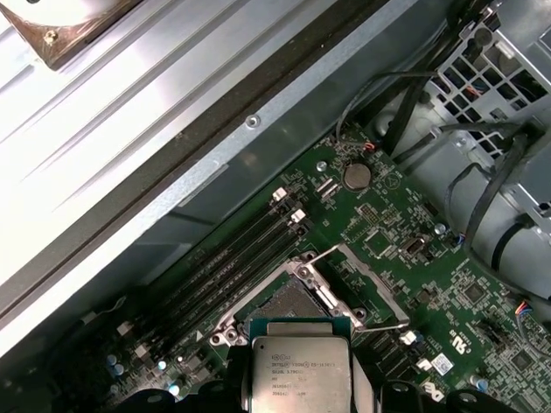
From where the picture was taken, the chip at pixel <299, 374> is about 5.5 in away.
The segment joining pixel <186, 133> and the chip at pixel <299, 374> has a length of 4.1 in.
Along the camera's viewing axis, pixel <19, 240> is 11.5 in out.
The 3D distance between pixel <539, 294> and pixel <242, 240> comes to 9.2 in.
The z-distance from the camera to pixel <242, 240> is 10.3 in.
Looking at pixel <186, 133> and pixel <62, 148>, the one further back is pixel <62, 148>.
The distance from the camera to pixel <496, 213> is 10.6 in.
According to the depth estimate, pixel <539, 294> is 10.5 in from the camera.
